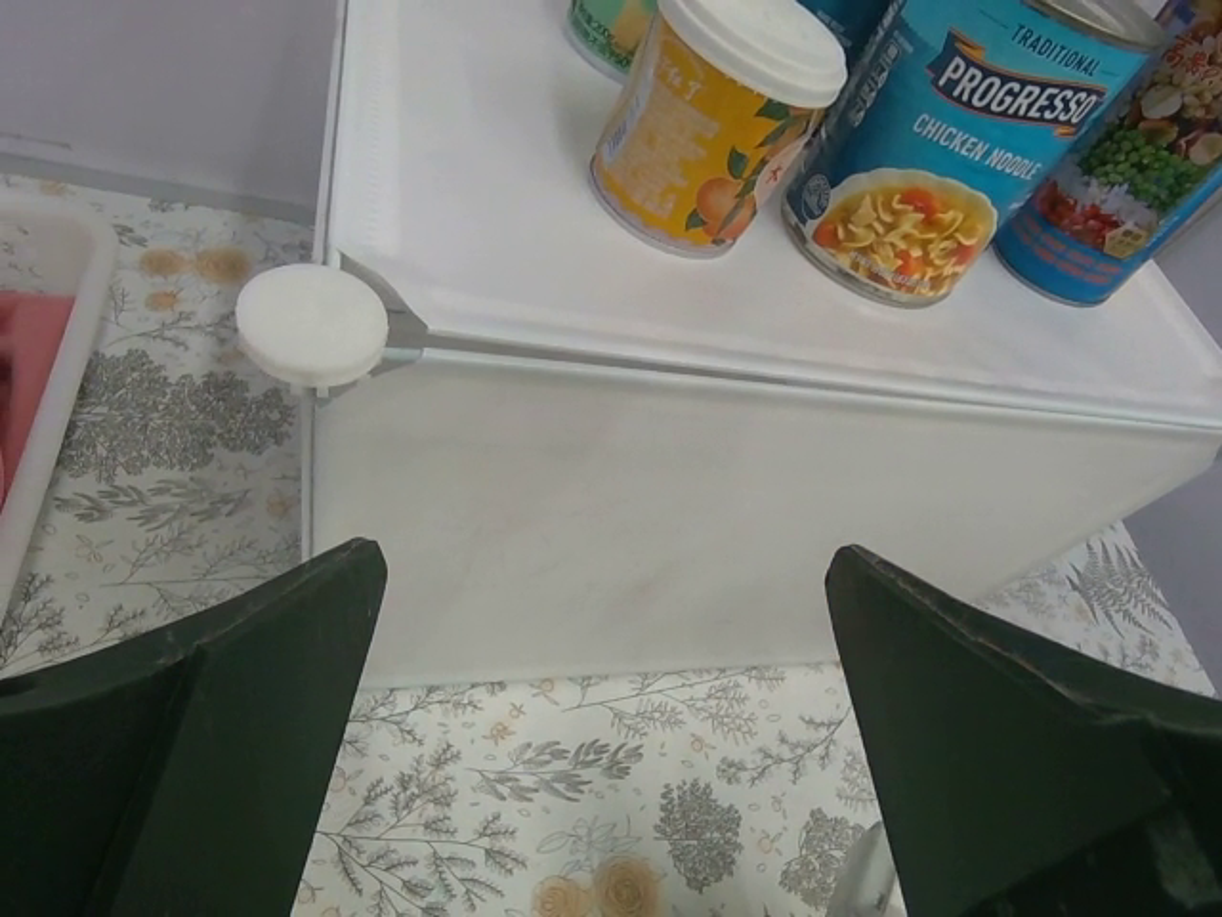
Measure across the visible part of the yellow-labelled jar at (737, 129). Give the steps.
Actual span ~ 6.4 cm
Opposite edges: (627, 82), (799, 155)
Span in the image = sqrt((799 - 627)**2 + (155 - 82)**2) = 187 px
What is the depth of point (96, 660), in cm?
8.9
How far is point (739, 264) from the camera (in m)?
0.283
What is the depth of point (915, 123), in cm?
25.3
